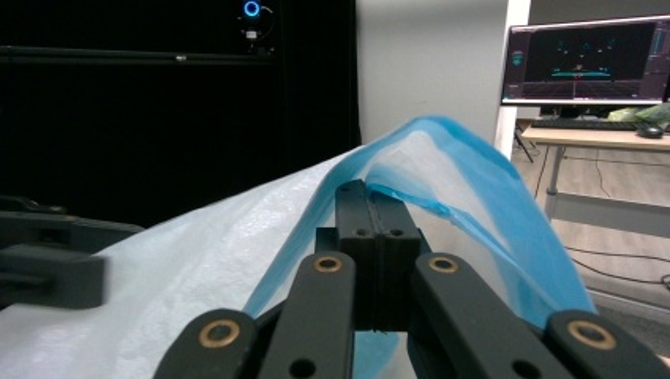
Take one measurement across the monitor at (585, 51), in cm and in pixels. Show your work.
Real size ≈ 32.9 cm
Edge pixels: (585, 22), (585, 103)
Apparent size = 103 - 22 = 81 px
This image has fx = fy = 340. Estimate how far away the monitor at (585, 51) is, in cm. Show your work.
Distance from the camera = focal length * real size / apparent size = 340 * 32.9 / 81 = 138.1 cm
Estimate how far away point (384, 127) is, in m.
1.923
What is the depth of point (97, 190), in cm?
111.8
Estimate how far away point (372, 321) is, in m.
0.083
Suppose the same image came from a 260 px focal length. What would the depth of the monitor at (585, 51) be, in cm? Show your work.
Distance from the camera = focal length * real size / apparent size = 260 * 32.9 / 81 = 105.6 cm
